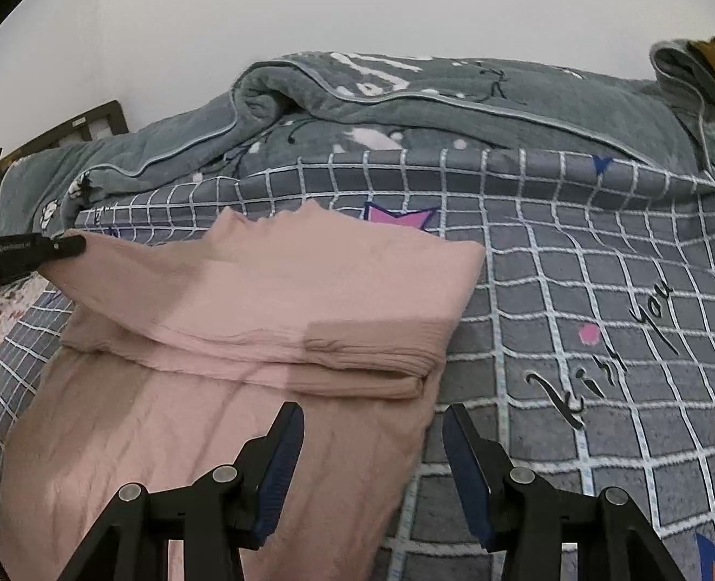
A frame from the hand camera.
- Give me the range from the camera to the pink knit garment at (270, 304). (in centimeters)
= 22.6
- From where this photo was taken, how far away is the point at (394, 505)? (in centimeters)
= 12.1
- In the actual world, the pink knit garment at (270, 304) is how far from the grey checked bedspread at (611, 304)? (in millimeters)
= 256
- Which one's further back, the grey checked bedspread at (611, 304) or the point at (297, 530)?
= grey checked bedspread at (611, 304)
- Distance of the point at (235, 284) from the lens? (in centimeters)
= 25.2
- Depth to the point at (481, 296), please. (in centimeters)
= 23.4
